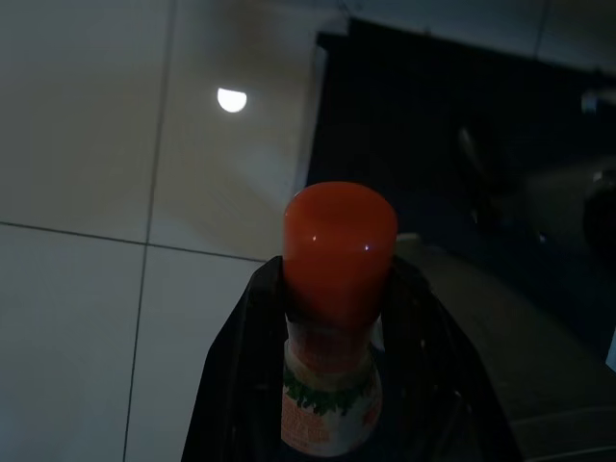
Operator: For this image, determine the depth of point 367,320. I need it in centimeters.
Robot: Around 9.5 centimeters.
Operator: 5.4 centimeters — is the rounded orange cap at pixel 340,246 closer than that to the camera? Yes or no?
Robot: No.
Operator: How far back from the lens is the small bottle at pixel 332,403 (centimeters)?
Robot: 10.5 centimeters, roughly.
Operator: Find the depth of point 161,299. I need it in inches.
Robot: 25.9 inches, roughly.
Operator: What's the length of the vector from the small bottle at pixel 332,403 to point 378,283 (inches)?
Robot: Around 1.5 inches.
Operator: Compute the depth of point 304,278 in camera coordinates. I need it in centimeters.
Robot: The camera is 8.7 centimeters from point 304,278.
